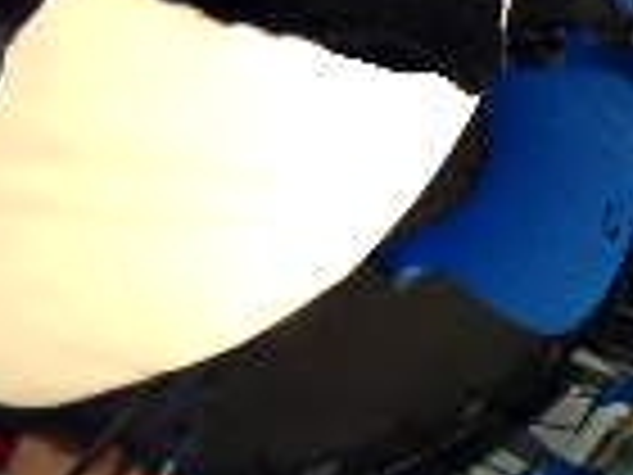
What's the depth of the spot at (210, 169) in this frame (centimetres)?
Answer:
20.1 centimeters
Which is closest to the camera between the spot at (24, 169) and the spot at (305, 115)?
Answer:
The spot at (24, 169)
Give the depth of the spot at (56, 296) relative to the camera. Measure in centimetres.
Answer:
18.9 centimeters
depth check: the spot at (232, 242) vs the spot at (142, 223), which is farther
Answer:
The spot at (232, 242)
